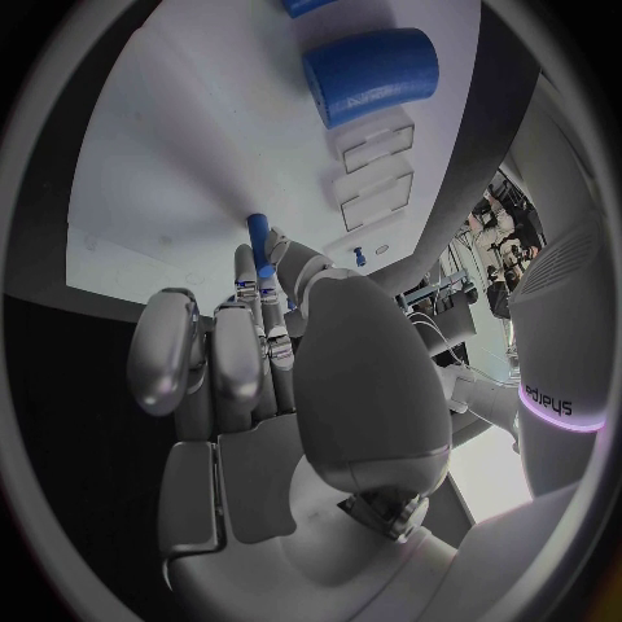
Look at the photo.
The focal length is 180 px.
The distance from the surface at (255, 188) to the small blue peg seen at (258, 233) is 0.03m.
The small blue peg seen at (258, 233) appears at a camera distance of 0.12m.
The image puts the surface at (222, 262) at a depth of 0.17m.
The depth of the surface at (381, 166) is 0.11m.
From where the picture was taken, the surface at (263, 191) is about 0.12m away.
The distance of the surface at (263, 191) from the surface at (178, 261) is about 0.10m.
Of the surface at (255, 188) and the surface at (178, 261), the one in front from the camera's view is the surface at (255, 188).
